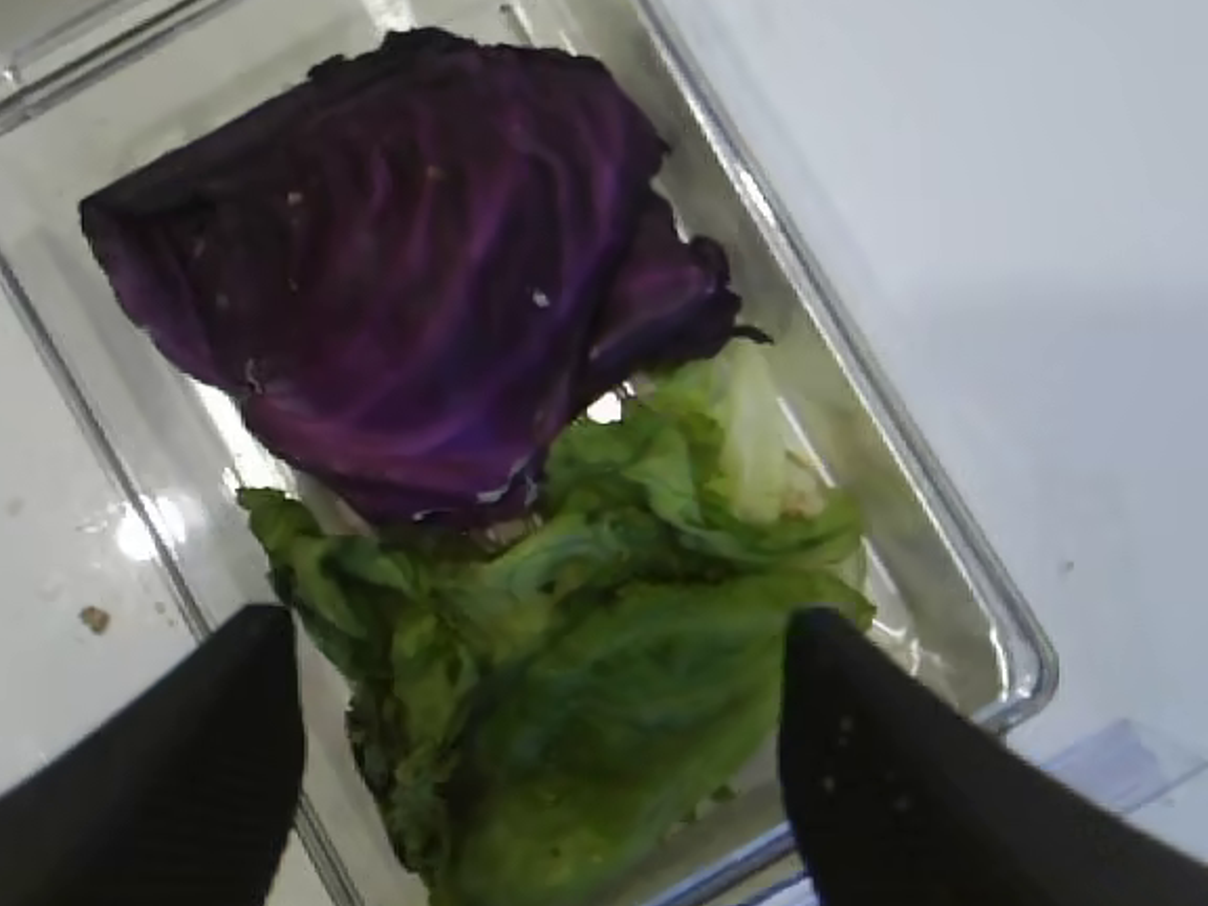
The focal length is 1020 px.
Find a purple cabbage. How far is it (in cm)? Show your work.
Pixel: (418, 256)
Endpoints: (233, 395), (663, 149)
Span in the image = sqrt((663 - 233)^2 + (395 - 149)^2) = 495 px
Physical span ≈ 10.5 cm
Depth = focal length * physical span / span in the image = 1020 * 10.5 / 495 = 21.6 cm
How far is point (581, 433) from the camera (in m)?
0.203
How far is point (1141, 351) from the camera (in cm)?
24.1
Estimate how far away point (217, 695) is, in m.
0.095
